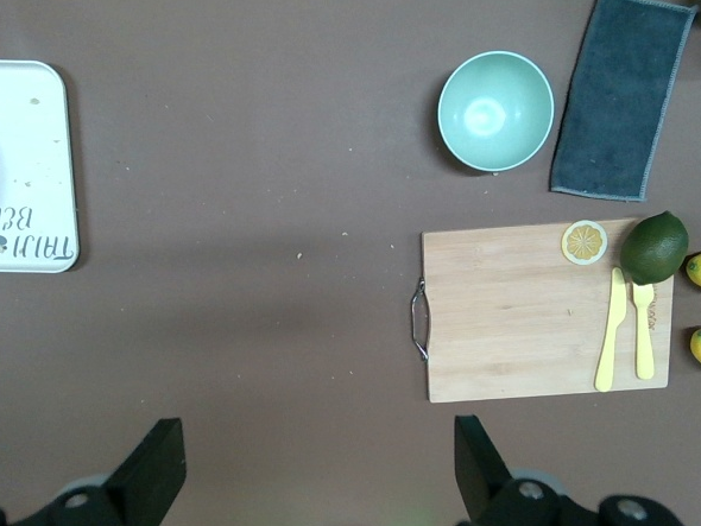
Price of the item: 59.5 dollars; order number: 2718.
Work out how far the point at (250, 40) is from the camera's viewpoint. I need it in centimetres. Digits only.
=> 55.5
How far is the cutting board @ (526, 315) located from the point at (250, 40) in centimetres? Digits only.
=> 49.7
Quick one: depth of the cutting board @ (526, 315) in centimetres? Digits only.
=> 61.0
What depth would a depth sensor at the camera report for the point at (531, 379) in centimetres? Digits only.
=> 62.6
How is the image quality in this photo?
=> The picture is evenly lit and mostly in focus.
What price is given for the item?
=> 59.5 dollars
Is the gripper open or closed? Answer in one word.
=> Open
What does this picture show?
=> A robot gripper is above a grey-brown surface with a wooden cutting board holding a green fruit, a citrus slice and yellow cutlery, along with a mint bowl, a dark blue cloth and a white tray.
